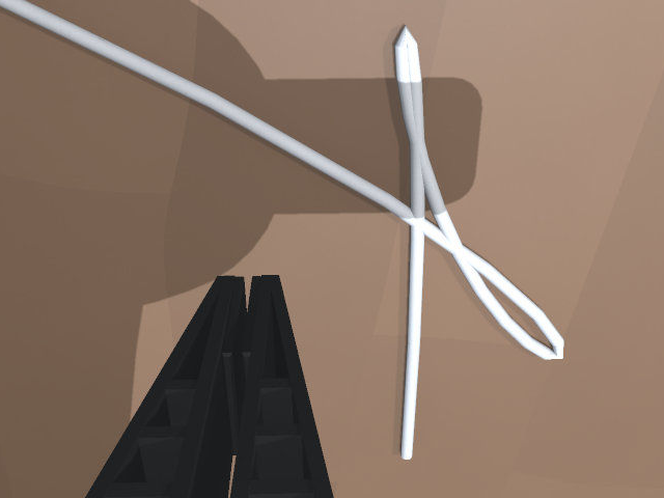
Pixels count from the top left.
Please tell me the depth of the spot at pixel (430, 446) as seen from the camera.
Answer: About 9.0 inches.
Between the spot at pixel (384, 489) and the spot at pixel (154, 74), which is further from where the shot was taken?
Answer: The spot at pixel (384, 489).
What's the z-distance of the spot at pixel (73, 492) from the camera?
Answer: About 9.3 inches.
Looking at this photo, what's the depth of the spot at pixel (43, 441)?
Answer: About 8.8 inches.
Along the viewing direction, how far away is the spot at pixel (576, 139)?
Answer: About 7.0 inches.
